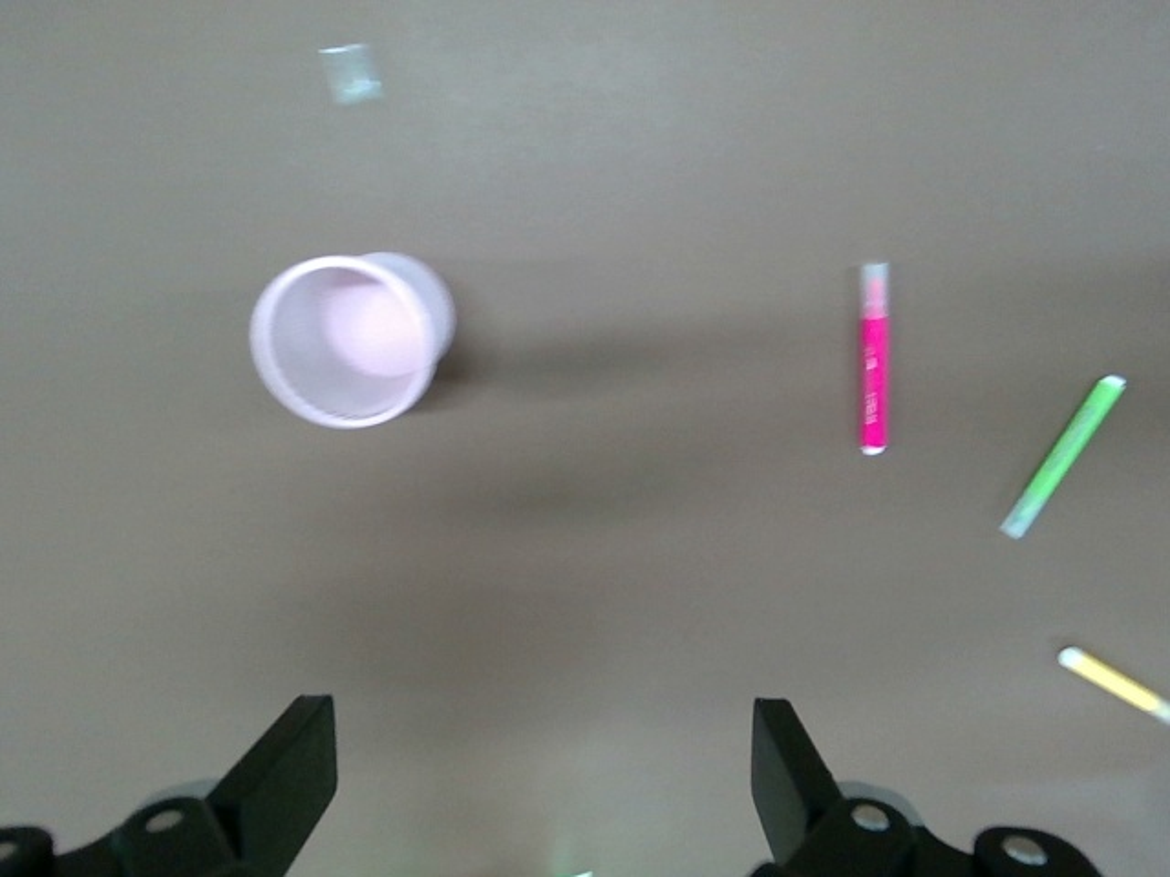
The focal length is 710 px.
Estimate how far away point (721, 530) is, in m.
0.52
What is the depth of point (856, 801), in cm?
11.1
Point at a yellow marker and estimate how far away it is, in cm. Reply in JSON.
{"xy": [1074, 658], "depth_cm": 56.8}
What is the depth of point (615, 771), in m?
0.59
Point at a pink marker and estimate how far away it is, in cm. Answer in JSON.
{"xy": [874, 274], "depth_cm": 46.4}
